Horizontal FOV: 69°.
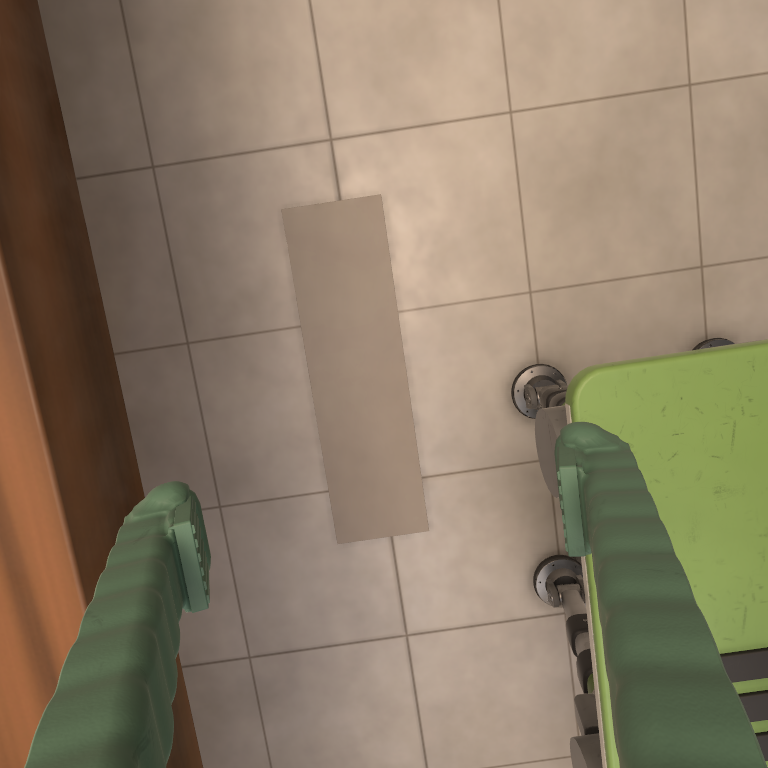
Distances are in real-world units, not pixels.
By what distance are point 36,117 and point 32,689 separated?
0.785ft

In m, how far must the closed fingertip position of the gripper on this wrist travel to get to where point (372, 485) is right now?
0.79

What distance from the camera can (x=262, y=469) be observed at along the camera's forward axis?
100.9 cm

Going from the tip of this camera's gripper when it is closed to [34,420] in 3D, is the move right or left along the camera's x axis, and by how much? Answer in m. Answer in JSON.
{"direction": "left", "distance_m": 0.133}

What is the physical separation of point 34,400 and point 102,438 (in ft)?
0.14

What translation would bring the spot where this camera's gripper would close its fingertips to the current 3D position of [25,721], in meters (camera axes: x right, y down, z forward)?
(-0.150, 0.095, 0.006)

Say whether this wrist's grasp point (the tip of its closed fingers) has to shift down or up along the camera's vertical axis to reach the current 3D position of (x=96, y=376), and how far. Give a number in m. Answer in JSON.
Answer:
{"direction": "up", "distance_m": 0.050}

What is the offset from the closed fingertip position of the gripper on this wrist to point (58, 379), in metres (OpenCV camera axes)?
(-0.131, -0.049, -0.002)

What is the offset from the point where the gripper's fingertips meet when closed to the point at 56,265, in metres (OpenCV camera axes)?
(-0.137, -0.097, 0.007)

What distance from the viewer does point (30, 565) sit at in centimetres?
22.4

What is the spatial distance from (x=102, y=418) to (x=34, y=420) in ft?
0.13

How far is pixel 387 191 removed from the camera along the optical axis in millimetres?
943

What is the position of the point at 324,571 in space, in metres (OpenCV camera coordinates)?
(-0.110, 0.347, 1.037)

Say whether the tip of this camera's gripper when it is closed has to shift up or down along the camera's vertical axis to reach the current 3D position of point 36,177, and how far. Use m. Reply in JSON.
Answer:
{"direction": "up", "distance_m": 0.132}

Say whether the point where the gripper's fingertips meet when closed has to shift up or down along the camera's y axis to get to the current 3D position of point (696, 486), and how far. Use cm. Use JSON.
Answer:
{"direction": "down", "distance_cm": 4.1}

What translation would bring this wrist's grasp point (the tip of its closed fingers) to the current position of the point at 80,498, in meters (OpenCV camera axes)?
(-0.124, 0.000, 0.002)

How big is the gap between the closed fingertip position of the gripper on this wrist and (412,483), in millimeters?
793

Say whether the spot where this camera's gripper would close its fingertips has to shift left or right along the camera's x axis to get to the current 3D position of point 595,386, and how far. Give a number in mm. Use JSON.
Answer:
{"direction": "right", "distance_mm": 179}

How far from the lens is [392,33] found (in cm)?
90.8

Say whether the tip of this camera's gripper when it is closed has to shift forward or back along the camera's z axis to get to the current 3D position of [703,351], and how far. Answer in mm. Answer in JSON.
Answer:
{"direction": "forward", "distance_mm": 243}
